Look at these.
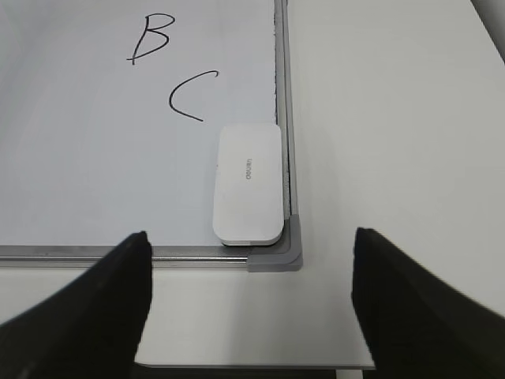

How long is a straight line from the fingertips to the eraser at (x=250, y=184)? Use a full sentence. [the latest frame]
The gap from the gripper tips to the eraser at (x=250, y=184) is around 22.9 cm.

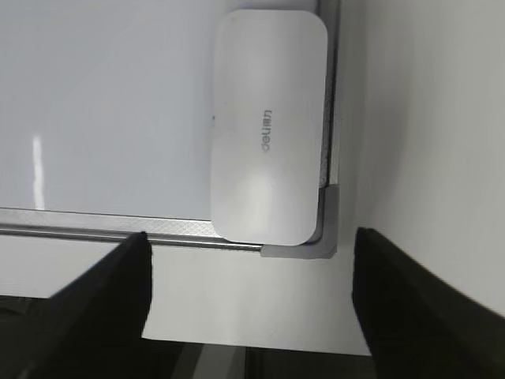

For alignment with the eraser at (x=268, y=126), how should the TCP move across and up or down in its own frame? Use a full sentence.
The alignment correction needed for the eraser at (x=268, y=126) in the gripper frame is 1.2 cm right and 0.7 cm up.

